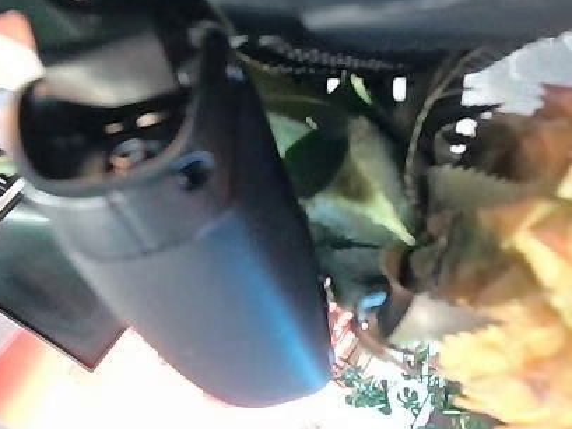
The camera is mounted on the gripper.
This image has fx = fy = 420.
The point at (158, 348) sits 3.3 in from the camera.
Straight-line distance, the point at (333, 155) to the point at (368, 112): 0.5 in.
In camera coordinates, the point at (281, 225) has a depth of 2.9 in.
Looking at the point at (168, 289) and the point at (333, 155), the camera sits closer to the point at (168, 289).
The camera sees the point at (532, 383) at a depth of 3.8 in.
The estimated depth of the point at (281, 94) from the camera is 4.1 in.
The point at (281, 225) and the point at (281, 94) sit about 1.7 in from each other.
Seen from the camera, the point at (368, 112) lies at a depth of 3.9 in.
